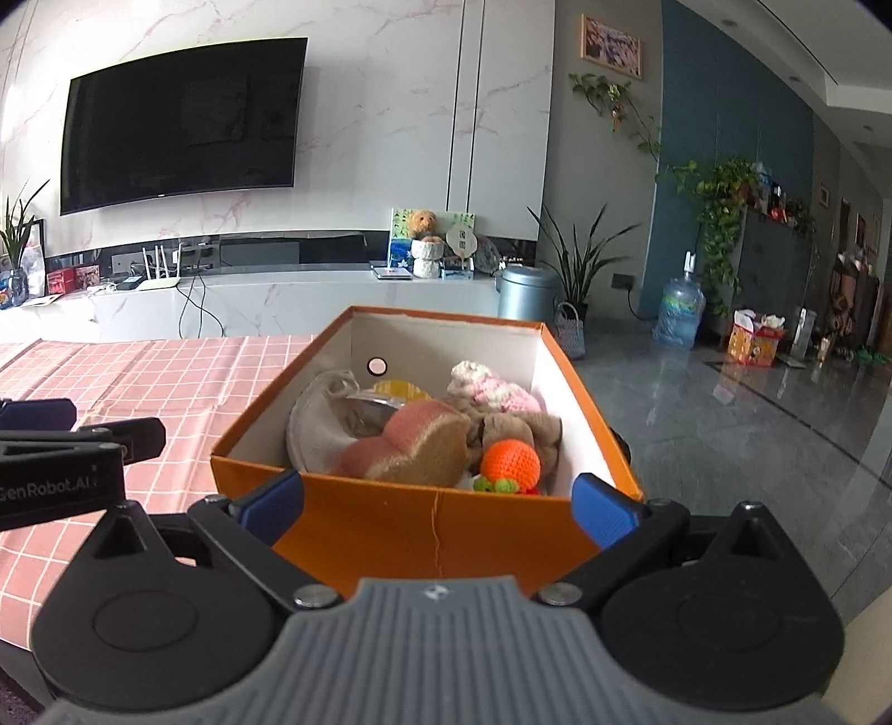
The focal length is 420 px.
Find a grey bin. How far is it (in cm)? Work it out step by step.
Pixel: (527, 293)
Edge pixels: (498, 289), (557, 298)
Size in pixels = sqrt((557 - 498)**2 + (298 - 289)**2) = 60 px
Actual size ~ 24.3 cm
Depth = focal length * actual size / size in pixels = 420 * 24.3 / 60 = 170.1 cm
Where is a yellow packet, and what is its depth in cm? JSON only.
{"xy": [399, 389], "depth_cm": 37.4}
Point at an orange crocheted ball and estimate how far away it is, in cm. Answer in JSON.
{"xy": [510, 462], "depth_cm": 27.8}
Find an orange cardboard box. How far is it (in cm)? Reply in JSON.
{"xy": [424, 530], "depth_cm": 18.3}
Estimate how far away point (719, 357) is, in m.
2.160
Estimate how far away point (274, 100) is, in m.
1.356
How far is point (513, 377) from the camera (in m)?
0.463
